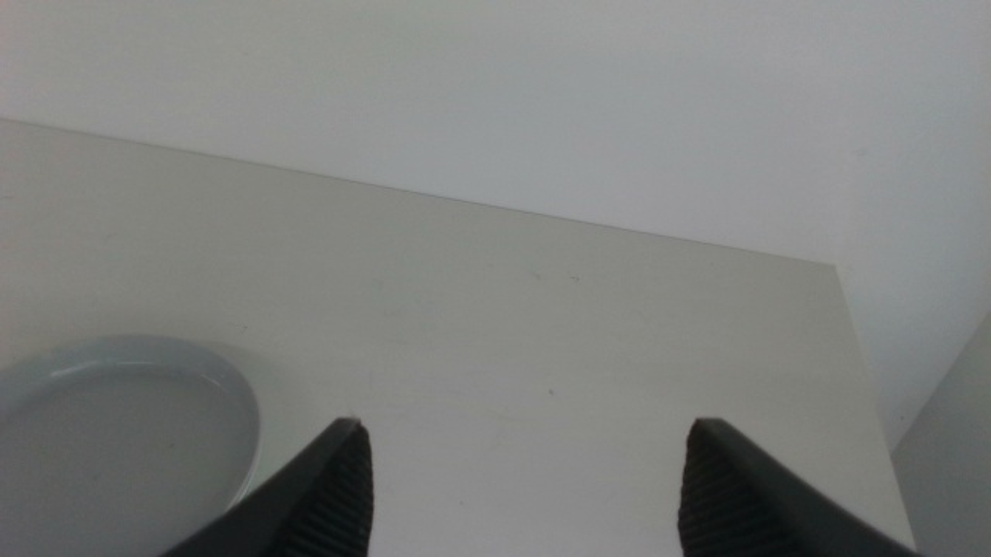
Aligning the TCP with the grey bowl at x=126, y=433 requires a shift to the left.
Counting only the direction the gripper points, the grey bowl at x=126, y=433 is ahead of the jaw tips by 27.2 cm.
